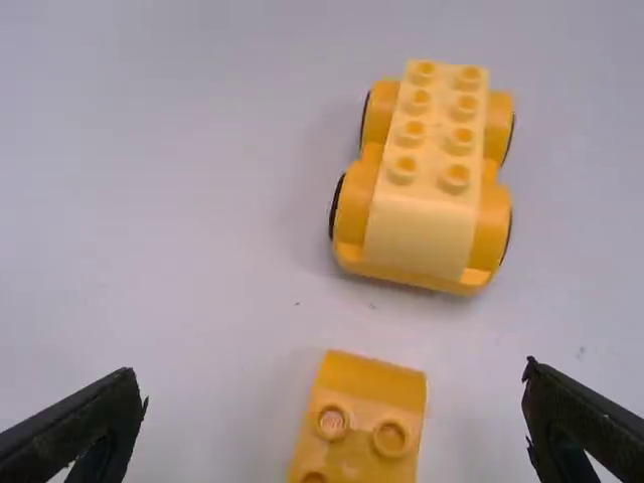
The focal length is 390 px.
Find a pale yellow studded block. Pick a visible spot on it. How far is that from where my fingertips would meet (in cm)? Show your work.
Where the fingertips would meet: at (332, 387), depth ≈ 9.5 cm
Pale yellow studded block: at (421, 223), depth ≈ 12.1 cm
Forward = object depth - fingertip depth = 12.1 - 9.5 = 2.6 cm
Right of the fingertips ≈ 2.7 cm
Down from the fingertips ≈ -4.1 cm
Total distance = sqrt(forward^2 + right^2 + down^2) = sqrt(2.6^2 + 2.7^2 + (-4.1)^2) = 5.6 cm
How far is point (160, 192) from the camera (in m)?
0.18
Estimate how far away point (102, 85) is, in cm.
21.6
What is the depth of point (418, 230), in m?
0.12
